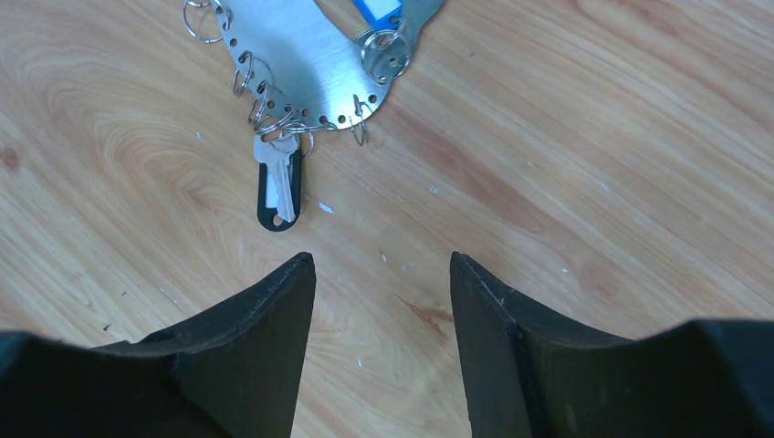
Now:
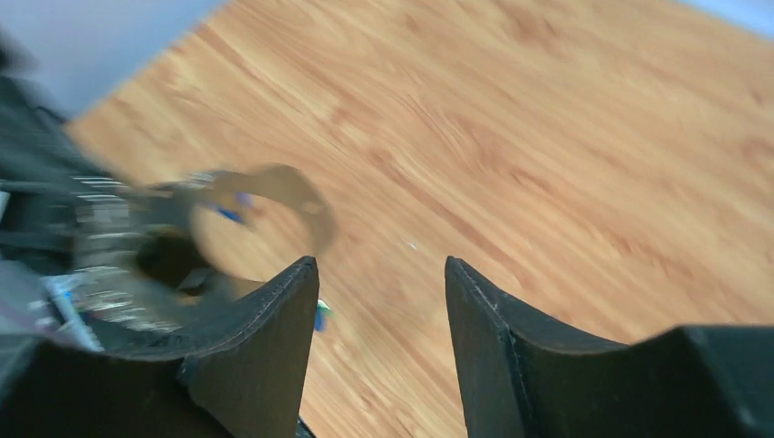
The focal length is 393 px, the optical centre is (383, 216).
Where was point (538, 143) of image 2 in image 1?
out of view
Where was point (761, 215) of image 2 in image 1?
out of view
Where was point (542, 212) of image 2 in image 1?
[642, 90]
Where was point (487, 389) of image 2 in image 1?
on the gripper
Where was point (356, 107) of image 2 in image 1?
out of view
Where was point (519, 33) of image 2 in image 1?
out of view
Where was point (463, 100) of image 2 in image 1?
out of view
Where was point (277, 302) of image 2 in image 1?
on the gripper
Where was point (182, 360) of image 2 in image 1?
on the gripper
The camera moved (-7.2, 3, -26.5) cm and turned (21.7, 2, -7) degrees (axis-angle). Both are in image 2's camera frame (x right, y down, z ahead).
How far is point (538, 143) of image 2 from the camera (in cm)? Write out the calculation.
In image 1: out of view, so can't triangulate
Estimated depth ~ 47.3 cm
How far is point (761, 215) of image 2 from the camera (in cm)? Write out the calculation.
In image 1: out of view, so can't triangulate
Estimated depth ~ 40.8 cm
